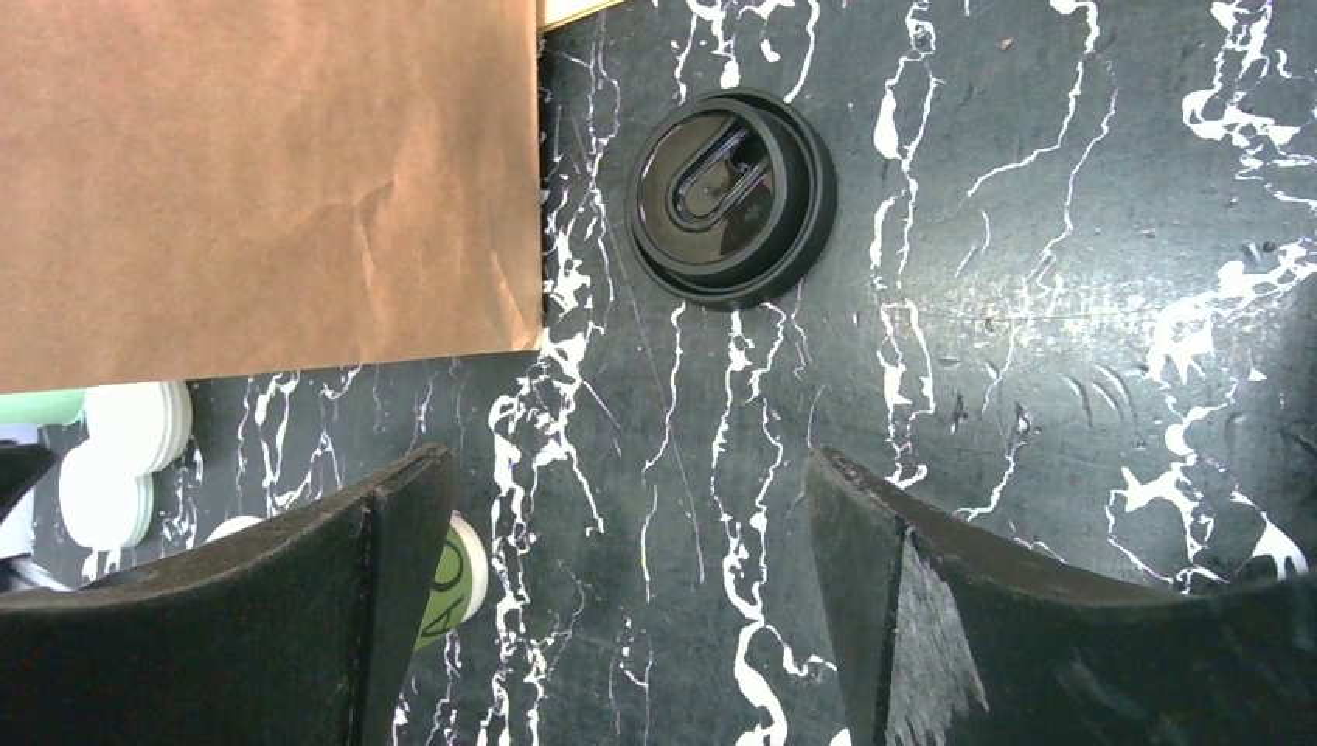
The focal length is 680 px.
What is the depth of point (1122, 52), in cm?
22.7
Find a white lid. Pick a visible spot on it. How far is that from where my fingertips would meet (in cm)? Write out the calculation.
Where the fingertips would meet: at (624, 460), depth ≈ 14.9 cm
White lid: at (107, 498), depth ≈ 50.8 cm
Ahead = object depth − fingertip depth = 50.8 − 14.9 = 35.9 cm
Right of the fingertips ≈ -41.4 cm
Down from the fingertips ≈ 7.3 cm
Straight-line distance = √(ahead² + right² + down²) = √(35.9² + (-41.4)² + 7.3²) = 55.3 cm
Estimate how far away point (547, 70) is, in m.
0.347
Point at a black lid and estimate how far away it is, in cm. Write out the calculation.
Location: (733, 179)
Edge pixels: (697, 302), (766, 95)
Apparent span = √((766 − 697)² + (302 − 95)²) = 218 px
Actual span ≈ 8.7 cm
Depth = focal length × actual span / apparent span = 680 × 8.7 / 218 = 27.1 cm
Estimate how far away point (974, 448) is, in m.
0.247
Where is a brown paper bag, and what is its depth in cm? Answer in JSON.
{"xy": [272, 151], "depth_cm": 21.4}
